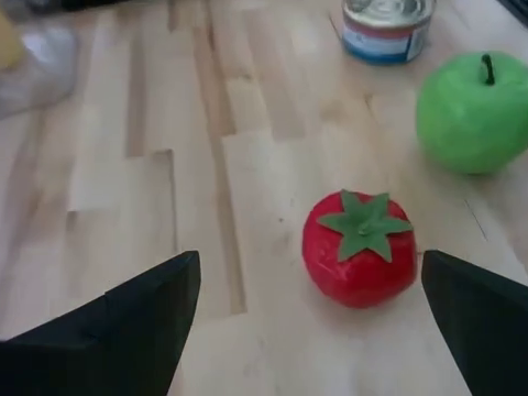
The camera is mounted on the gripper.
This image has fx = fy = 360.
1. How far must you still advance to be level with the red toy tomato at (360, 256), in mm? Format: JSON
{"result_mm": 61}
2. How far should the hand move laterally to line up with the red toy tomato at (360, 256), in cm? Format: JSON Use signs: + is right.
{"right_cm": 2.9}
